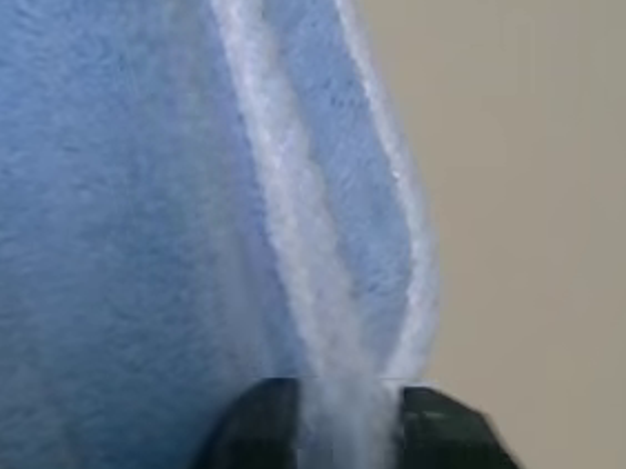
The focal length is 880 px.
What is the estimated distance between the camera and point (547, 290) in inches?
6.82

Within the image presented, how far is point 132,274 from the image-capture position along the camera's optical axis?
0.126m

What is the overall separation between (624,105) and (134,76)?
0.111m

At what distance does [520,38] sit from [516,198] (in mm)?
32

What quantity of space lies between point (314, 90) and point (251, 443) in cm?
6.0

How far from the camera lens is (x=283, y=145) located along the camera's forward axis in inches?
5.31

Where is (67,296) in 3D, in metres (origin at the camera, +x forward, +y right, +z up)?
(0.122, -0.035, -0.009)

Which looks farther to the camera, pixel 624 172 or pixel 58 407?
pixel 624 172

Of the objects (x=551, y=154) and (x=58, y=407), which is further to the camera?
(x=551, y=154)

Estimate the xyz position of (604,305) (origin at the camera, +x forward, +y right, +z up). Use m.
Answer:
(0.182, 0.059, -0.015)

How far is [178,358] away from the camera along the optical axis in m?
0.122

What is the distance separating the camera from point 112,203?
12.8 centimetres

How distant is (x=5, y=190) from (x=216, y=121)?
0.108 feet

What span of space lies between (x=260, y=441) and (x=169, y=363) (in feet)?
0.077

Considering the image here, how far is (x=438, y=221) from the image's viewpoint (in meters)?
0.160

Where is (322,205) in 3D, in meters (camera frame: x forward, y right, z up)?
(0.134, 0.001, 0.004)

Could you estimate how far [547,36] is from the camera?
184mm

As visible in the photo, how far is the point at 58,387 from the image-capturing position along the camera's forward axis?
0.117 meters

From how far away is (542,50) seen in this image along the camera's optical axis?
0.597ft

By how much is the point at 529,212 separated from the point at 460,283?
0.076 ft
